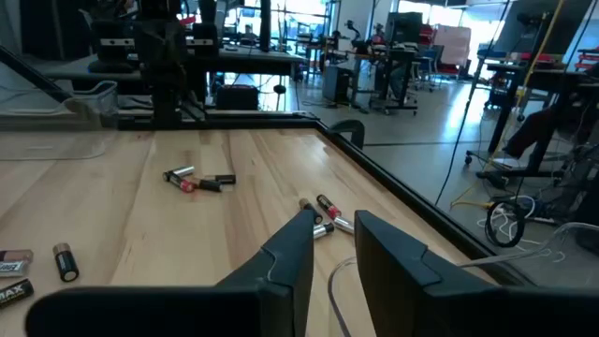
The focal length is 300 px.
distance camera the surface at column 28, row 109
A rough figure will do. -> That's 64 centimetres.
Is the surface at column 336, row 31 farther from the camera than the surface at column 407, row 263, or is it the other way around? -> That's the surface at column 336, row 31.
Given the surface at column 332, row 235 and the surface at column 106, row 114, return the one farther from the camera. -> Farther: the surface at column 106, row 114
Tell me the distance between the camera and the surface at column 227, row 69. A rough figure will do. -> That's 101 centimetres.
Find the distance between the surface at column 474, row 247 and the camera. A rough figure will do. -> The camera is 36 centimetres from the surface at column 474, row 247.
